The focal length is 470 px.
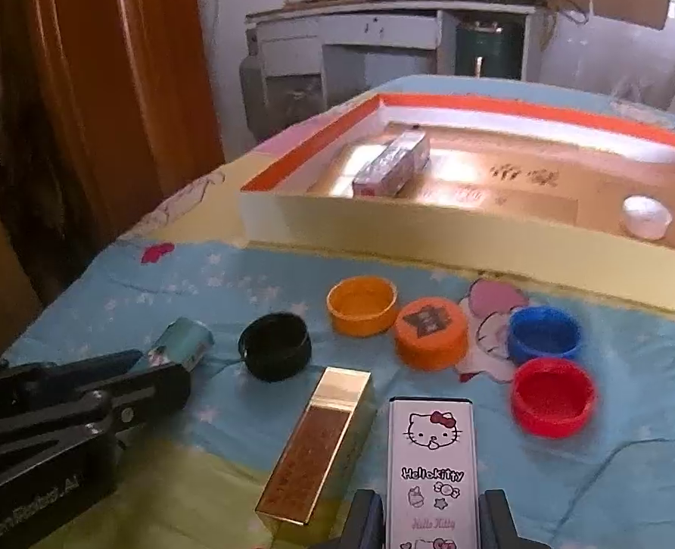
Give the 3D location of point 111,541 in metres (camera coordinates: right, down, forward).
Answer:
(-0.088, 0.088, 0.135)

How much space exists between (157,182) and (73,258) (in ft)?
0.306

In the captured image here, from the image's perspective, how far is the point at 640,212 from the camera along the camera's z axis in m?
0.233

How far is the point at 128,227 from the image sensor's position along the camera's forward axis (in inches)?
13.52

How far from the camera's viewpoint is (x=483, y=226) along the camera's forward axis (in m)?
0.211

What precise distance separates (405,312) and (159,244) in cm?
18.9

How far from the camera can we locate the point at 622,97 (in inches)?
44.10

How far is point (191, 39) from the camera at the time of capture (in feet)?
1.135

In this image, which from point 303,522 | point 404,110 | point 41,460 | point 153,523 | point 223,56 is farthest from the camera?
point 223,56

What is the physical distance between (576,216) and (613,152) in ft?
0.486

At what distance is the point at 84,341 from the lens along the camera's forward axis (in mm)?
230

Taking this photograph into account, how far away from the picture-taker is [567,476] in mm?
127

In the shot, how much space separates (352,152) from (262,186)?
10.6 cm

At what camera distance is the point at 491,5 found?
140.3 centimetres

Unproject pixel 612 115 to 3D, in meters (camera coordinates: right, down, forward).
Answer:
(0.311, -0.211, 0.472)

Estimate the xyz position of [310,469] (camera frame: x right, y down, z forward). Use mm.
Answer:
(-9, 57, 131)

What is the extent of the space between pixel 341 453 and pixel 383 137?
32.1 cm

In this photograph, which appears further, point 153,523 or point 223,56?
point 223,56

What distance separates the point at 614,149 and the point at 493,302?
0.252 metres

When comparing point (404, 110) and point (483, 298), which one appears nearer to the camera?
point (483, 298)

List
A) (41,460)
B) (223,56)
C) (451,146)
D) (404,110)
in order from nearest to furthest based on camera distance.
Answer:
1. (41,460)
2. (451,146)
3. (404,110)
4. (223,56)

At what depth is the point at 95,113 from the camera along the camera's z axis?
29.7 cm

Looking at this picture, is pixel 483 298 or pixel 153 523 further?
pixel 483 298
